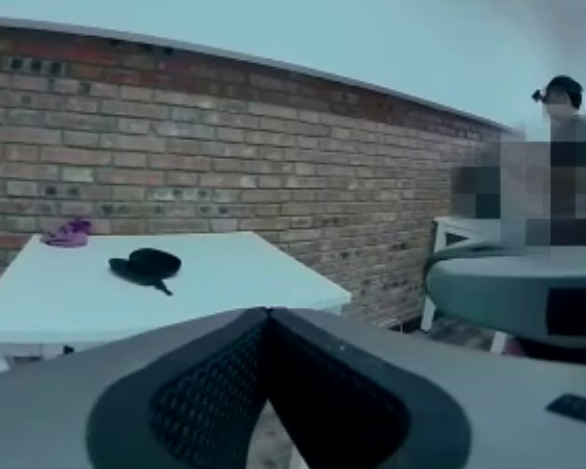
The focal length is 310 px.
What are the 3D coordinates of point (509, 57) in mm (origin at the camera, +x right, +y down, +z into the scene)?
(1780, -1305, 2007)

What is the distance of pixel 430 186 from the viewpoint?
1908 millimetres

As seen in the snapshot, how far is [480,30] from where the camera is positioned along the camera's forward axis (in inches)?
67.43

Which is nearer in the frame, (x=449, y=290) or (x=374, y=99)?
(x=449, y=290)

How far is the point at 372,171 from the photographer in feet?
5.241

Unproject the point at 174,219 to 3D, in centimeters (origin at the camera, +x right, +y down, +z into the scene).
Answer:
(-43.8, -4.4, 112.4)

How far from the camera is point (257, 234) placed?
132.7 centimetres

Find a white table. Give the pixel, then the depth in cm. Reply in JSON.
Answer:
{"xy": [226, 299], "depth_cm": 73.8}

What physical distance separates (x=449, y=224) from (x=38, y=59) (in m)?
2.238

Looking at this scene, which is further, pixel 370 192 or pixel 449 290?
pixel 370 192

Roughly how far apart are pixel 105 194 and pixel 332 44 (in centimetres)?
105.5

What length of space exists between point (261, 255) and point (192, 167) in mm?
413

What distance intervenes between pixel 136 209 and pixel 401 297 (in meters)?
1.623

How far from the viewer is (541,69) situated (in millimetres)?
2428

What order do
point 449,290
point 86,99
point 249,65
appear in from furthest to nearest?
1. point 249,65
2. point 86,99
3. point 449,290

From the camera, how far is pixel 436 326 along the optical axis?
2.192m

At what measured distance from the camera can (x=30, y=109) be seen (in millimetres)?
760

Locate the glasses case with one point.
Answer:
[149, 269]

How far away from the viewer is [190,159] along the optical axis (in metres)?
1.097
